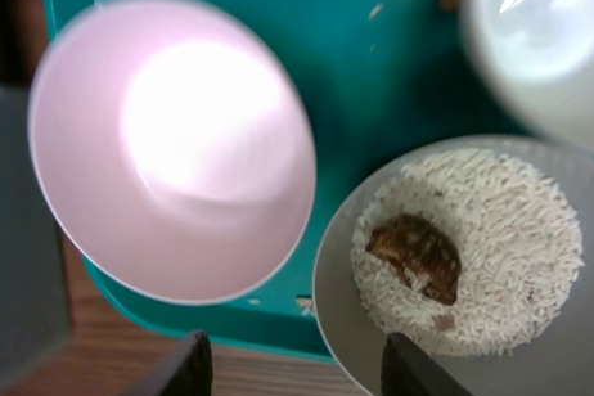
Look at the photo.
**In a right-to-left scan of the image, is the bowl seen at [174, 152] met before or after the midpoint?**
After

**Scanning the photo from its left edge to its right, does the centre come after or before the tray seen at [394, 93]?**
Before

**On which side should I place a label so it sits over the bowl seen at [174, 152], left or right?**
Left

